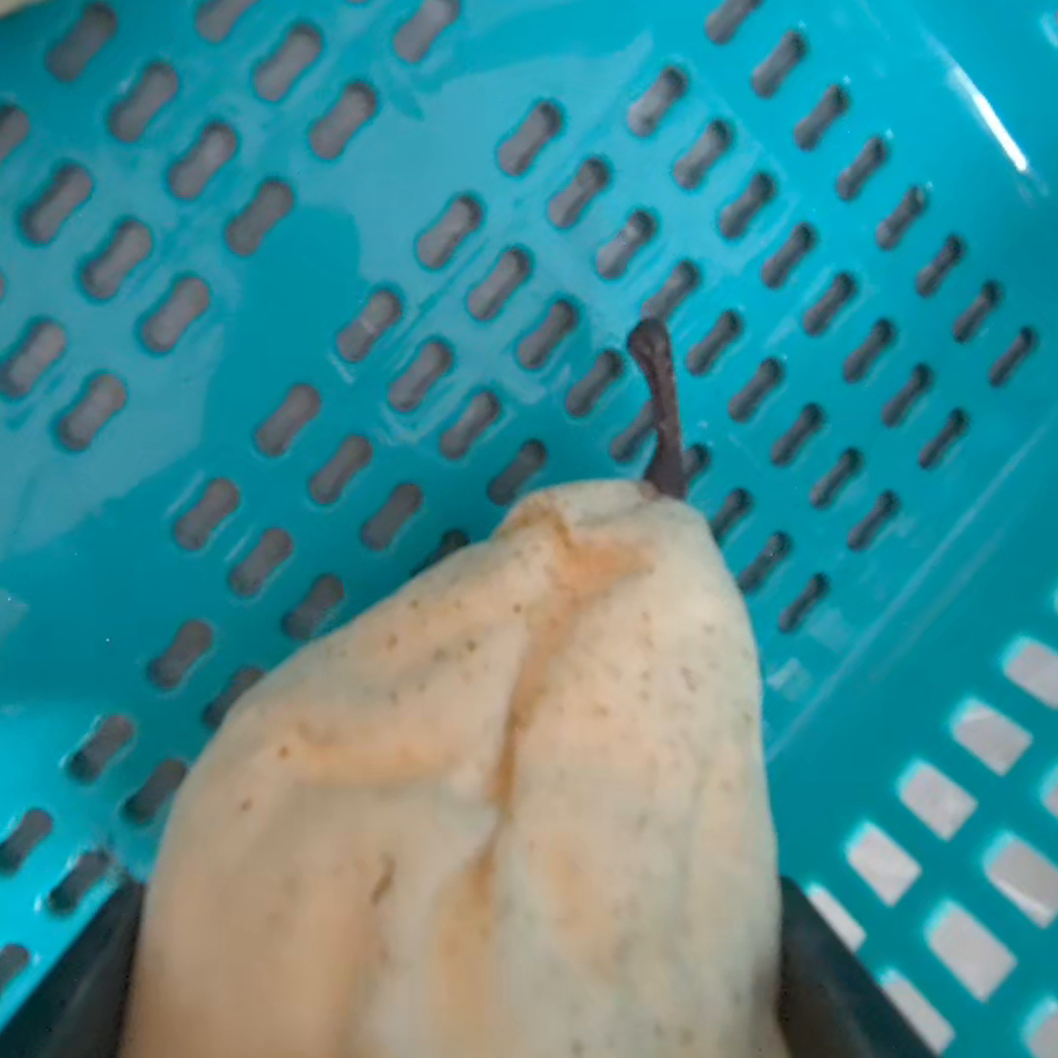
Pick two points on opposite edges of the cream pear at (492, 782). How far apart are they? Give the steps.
Actual size ≈ 5.3 cm
Edge pixels: (187, 782), (766, 782)
Size in pixels = 766 - 187 = 579 px
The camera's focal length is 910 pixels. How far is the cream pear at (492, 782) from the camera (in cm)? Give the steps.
Distance from the camera = focal length · actual size / size in pixels = 910 · 5.3 / 579 = 8.3 cm
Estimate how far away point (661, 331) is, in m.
0.113
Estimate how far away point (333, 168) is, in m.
0.111
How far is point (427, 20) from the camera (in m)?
0.111
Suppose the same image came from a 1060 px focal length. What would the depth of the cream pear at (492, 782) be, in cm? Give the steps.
Distance from the camera = focal length · actual size / size in pixels = 1060 · 5.3 / 579 = 9.7 cm
